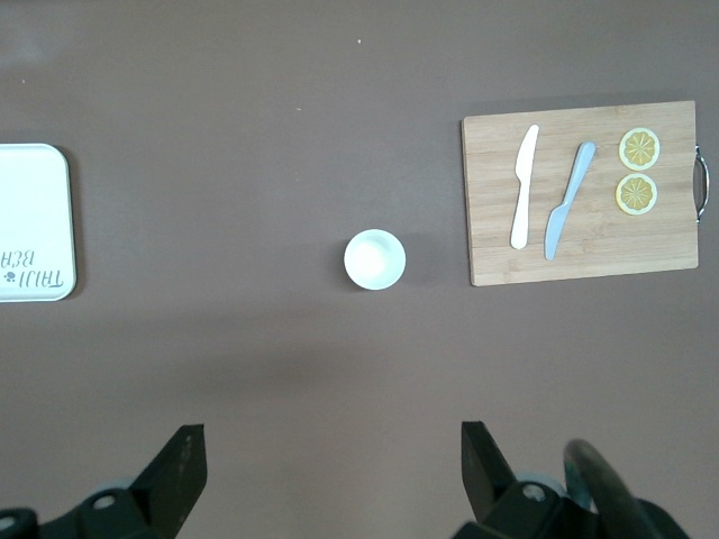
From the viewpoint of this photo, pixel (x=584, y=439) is 65.4 centimetres away.
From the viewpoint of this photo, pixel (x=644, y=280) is 64.0 centimetres away.
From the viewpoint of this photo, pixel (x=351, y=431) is 64.5 centimetres away.
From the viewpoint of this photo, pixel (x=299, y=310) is 63.2 centimetres away.
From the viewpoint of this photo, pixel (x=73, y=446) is 63.7 centimetres away.
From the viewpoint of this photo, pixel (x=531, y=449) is 65.3 centimetres away.
